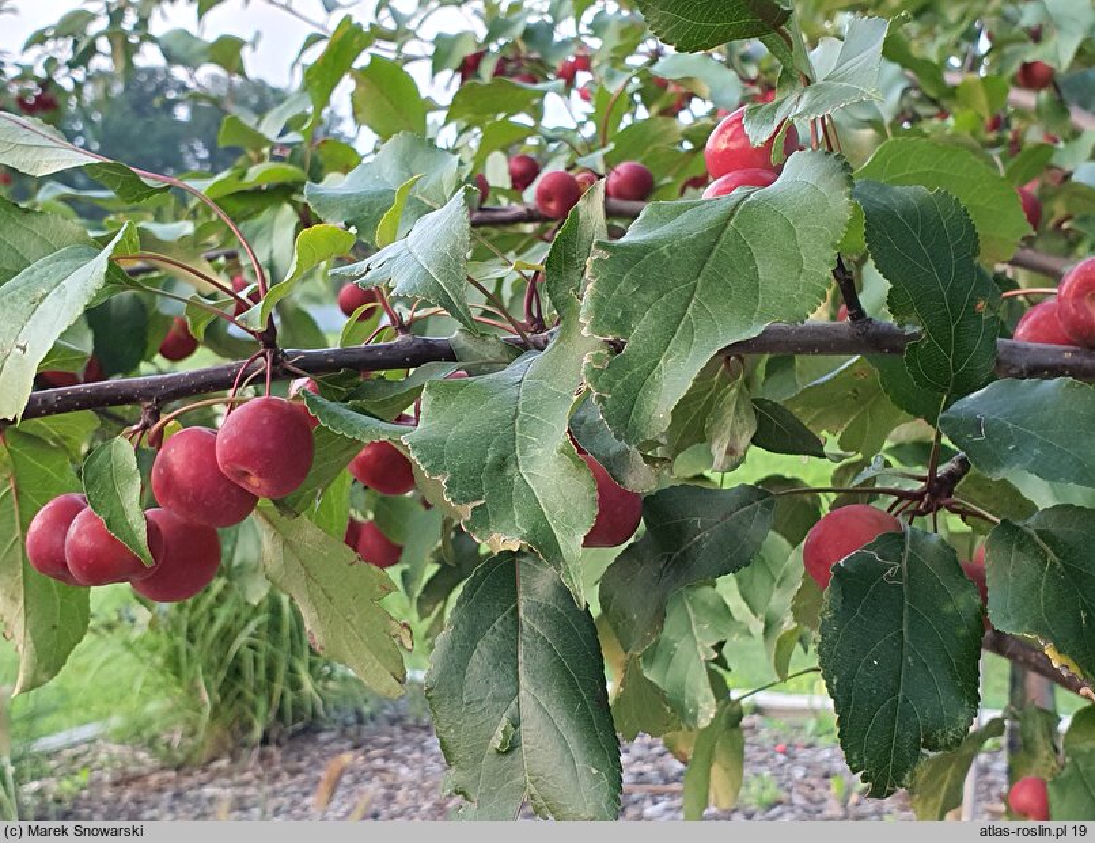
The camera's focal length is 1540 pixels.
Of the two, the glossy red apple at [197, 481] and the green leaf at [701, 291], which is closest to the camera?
Going with the green leaf.

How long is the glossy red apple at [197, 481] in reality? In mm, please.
About 27 millimeters.

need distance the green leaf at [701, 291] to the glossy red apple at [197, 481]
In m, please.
Roughly 0.151 meters.

